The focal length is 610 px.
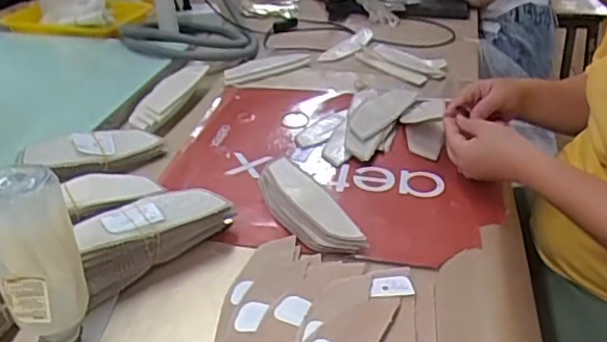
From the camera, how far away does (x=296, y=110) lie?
2.988 ft

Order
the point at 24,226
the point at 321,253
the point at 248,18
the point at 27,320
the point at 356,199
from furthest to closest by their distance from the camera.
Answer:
the point at 248,18, the point at 356,199, the point at 321,253, the point at 27,320, the point at 24,226

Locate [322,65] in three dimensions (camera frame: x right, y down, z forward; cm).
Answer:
(3.4, -18.9, 109.1)

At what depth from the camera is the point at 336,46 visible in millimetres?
1200

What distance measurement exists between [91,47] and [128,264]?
65.1 cm

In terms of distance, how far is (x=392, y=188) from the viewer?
2.441 ft

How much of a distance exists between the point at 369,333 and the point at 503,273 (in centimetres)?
17.3

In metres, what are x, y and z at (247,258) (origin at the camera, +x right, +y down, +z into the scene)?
(-0.057, 0.088, 0.621)

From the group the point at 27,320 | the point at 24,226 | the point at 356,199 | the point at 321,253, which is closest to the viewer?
the point at 24,226

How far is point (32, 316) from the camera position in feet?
1.572

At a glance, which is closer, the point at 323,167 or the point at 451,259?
the point at 451,259

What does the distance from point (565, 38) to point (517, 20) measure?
2.896 ft

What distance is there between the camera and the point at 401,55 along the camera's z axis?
1133mm

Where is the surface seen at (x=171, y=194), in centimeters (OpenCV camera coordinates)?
(-13.6, 2.4, 63.1)

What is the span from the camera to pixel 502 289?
590 mm

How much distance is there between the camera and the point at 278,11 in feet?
4.624

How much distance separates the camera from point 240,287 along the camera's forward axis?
57.5 centimetres

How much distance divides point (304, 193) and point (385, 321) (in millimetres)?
185

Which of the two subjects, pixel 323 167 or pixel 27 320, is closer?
pixel 27 320

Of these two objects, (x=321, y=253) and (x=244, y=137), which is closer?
(x=321, y=253)

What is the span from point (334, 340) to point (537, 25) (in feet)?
3.406

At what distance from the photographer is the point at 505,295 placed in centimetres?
58.2

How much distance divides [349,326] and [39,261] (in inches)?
10.01
